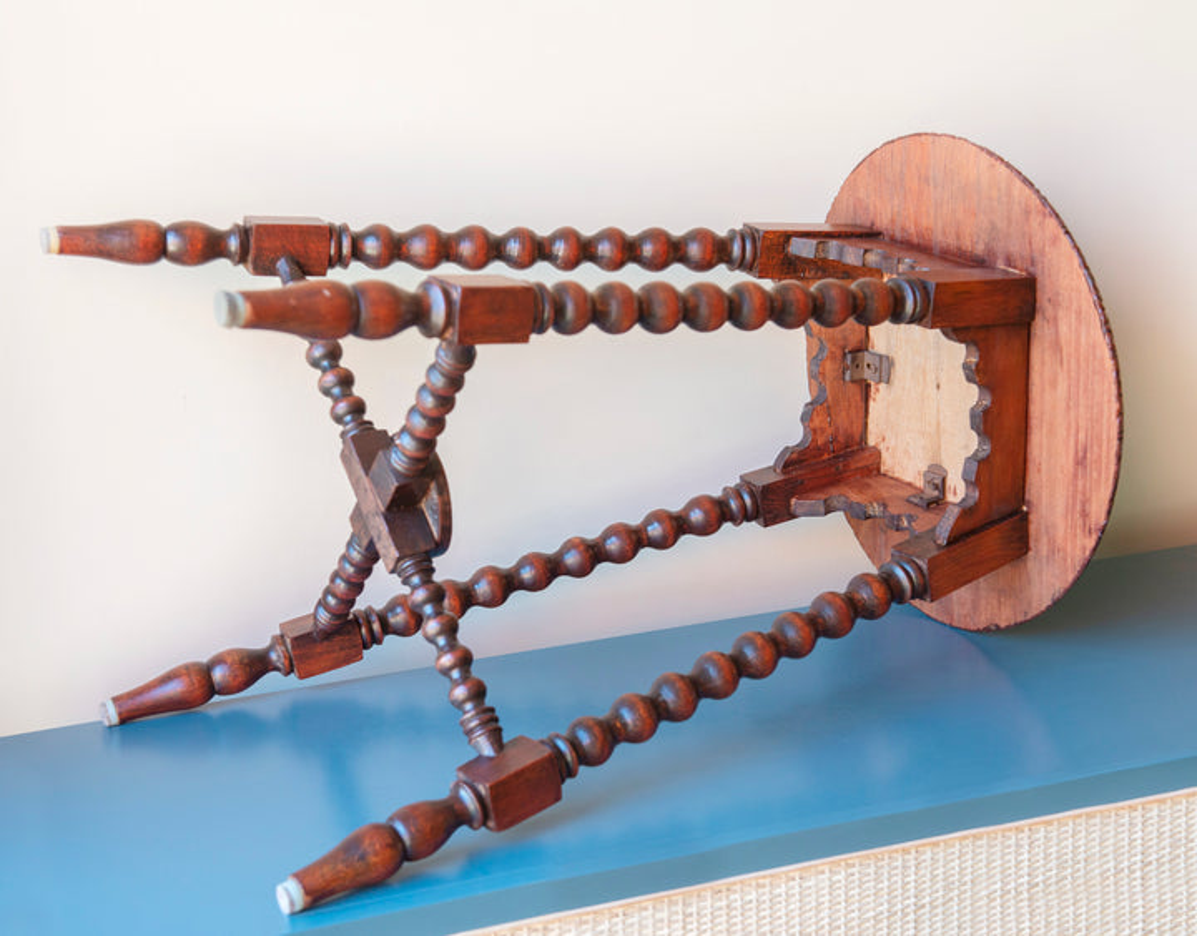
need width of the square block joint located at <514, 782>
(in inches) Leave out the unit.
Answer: 2
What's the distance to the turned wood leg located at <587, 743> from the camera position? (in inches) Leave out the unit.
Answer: 43
